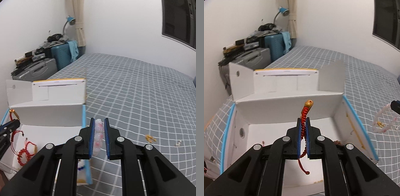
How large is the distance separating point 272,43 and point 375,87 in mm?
981

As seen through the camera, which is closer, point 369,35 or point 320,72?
point 320,72

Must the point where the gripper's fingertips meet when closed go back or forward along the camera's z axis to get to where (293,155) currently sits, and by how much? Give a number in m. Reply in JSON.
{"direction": "back", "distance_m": 0.067}

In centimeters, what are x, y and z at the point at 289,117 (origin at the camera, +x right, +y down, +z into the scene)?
(-4.2, 6.5, 29.8)

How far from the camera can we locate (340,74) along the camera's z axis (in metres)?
0.29

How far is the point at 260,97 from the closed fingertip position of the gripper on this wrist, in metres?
0.16

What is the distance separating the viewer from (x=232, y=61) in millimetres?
482

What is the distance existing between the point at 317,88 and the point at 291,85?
14.1cm

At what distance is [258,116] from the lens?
0.27 m

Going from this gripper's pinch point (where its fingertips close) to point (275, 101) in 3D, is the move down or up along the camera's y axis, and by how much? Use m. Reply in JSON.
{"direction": "up", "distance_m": 0.026}

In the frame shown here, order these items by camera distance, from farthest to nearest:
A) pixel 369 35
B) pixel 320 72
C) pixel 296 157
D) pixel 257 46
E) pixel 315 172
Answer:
pixel 369 35, pixel 257 46, pixel 320 72, pixel 315 172, pixel 296 157

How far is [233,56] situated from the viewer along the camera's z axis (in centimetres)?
49.7

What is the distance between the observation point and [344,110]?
267 mm

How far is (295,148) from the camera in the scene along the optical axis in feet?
0.23

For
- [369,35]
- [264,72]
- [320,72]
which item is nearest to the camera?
[264,72]

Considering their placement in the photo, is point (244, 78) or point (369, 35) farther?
point (369, 35)

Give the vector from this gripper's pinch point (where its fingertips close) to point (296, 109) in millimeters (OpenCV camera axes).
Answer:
(-17, -1, 147)

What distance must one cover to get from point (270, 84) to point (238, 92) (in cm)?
20.7

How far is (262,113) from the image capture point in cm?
26.1

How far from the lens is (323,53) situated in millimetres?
934

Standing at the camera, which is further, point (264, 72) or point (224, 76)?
point (224, 76)

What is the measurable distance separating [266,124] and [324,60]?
787 mm

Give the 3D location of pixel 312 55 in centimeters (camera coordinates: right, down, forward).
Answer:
(11.3, -45.1, 90.3)

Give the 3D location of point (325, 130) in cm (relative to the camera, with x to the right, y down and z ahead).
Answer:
(8.3, 11.3, 30.1)

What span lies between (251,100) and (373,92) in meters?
0.71

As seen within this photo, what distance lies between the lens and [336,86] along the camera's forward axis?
0.31 m

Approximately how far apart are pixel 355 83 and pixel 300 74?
418 mm
